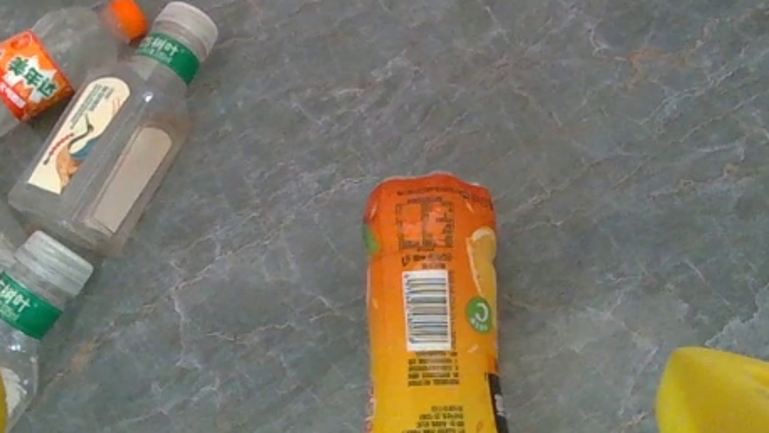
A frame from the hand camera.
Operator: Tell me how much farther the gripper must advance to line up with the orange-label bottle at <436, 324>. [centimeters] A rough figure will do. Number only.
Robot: 14
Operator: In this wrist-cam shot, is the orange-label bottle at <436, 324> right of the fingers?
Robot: yes
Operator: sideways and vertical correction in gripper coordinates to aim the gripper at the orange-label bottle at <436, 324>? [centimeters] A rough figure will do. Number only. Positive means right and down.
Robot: 4, 12
